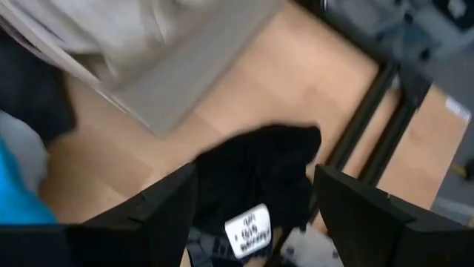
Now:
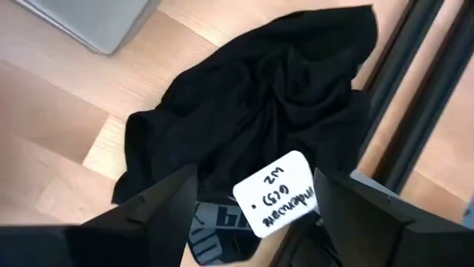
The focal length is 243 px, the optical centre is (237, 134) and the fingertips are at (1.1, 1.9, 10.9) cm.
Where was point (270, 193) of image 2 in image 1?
[246, 229]
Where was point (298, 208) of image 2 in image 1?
[261, 241]
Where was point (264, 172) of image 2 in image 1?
[244, 215]
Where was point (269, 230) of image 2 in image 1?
[244, 253]
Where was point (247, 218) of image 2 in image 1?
[231, 245]
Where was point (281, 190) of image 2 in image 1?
[252, 228]
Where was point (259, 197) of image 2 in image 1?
[239, 231]
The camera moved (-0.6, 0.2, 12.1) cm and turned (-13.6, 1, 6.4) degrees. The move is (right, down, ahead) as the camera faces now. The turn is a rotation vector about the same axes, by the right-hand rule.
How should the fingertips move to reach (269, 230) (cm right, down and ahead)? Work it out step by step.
In image 1: (244, 253)
Lens distortion: small
With the camera's turn undone = (244, 253) rotated by (13.6, -1, -6.4) degrees = (248, 187)
Parallax in y = 187 - 230 = -43 px
Pixels from centre = 187 - 134 = 53 px
Depth = (focal length · move down - pixels from centre · move ahead) / parallax = (243 · 0.2 - 53 · 12.1) / (-43) = (48.6 - 641.3) / (-43) = -592.7 / (-43) = 13.8 cm
Right of the camera = (x - centre x) · depth / focal length = (269 - 237) · 13.8 / 243 = 1.8 cm
Down from the camera = (y - centre y) · depth / focal length = (230 - 134) · 13.8 / 243 = 5.5 cm
From the fingertips = (right, down, depth) - fingertips = (1.8, 5.5, 13.8) - (1.1, 1.9, 10.9) = (0.7, 3.6, 2.9) cm
Would the fingertips close on that exact spot? no
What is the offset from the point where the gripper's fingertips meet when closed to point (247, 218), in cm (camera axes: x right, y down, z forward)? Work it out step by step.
In image 1: (231, 245)
Lens distortion: small
With the camera's turn undone = (231, 245) rotated by (13.6, -1, -6.4) degrees = (236, 181)
Parallax in y = 181 - 218 = -37 px
Pixels from centre = 181 - 134 = 47 px
Depth = (focal length · move down - pixels from centre · move ahead) / parallax = (243 · 0.2 - 47 · 12.1) / (-37) = (48.6 - 568.7) / (-37) = -520.1 / (-37) = 14.1 cm
Right of the camera = (x - centre x) · depth / focal length = (247 - 237) · 14.1 / 243 = 0.6 cm
Down from the camera = (y - centre y) · depth / focal length = (218 - 134) · 14.1 / 243 = 4.9 cm
From the fingertips = (right, down, depth) - fingertips = (0.6, 4.9, 14.1) - (1.1, 1.9, 10.9) = (-0.5, 3.0, 3.2) cm
Would the fingertips close on that exact spot? no
